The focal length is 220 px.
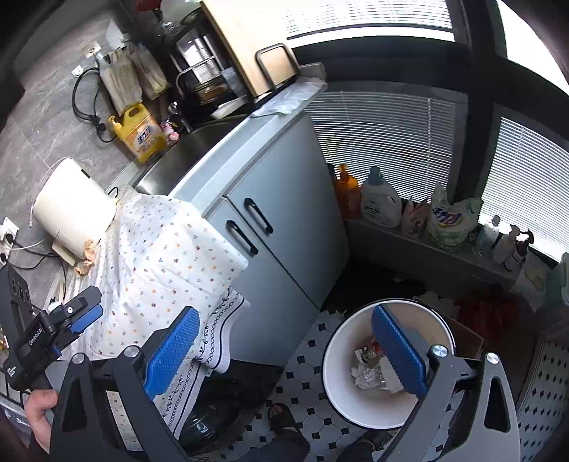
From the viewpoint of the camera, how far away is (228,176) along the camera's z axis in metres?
0.381

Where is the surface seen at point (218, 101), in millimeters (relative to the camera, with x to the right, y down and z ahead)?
(-191, -412, 513)

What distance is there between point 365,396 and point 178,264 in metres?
0.502

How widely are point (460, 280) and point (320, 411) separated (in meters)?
0.858

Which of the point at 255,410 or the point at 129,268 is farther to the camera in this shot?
the point at 255,410

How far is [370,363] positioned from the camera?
46.3 cm

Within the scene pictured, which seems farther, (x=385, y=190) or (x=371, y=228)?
(x=371, y=228)

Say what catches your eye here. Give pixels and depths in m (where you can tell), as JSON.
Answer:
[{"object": "window ledge", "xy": [379, 234]}, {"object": "waste bin", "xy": [341, 377], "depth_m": 0.384}, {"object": "tiled floor", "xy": [312, 426], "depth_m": 0.761}]

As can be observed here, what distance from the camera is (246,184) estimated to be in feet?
1.437

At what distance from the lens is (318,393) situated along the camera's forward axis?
2.808 feet

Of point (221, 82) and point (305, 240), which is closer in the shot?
point (221, 82)

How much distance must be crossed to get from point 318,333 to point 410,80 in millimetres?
1103

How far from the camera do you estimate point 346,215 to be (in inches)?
33.59

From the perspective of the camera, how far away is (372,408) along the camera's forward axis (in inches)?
12.94

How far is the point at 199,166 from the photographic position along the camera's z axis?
0.410 m

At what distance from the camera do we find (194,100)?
0.550 metres

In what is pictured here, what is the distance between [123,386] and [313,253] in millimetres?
733

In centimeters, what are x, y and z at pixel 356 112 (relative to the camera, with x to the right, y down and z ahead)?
(22.6, -41.1, 56.6)
